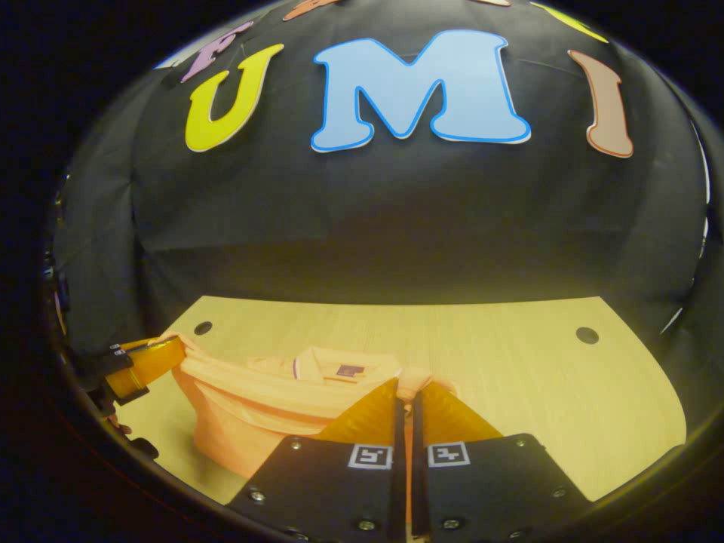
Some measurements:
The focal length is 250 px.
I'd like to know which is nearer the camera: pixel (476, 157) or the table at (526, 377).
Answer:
The table at (526, 377).
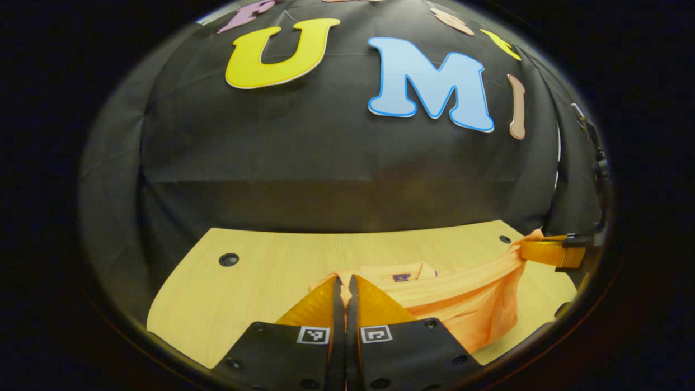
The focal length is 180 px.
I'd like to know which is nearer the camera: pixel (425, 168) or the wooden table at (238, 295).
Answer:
The wooden table at (238, 295).
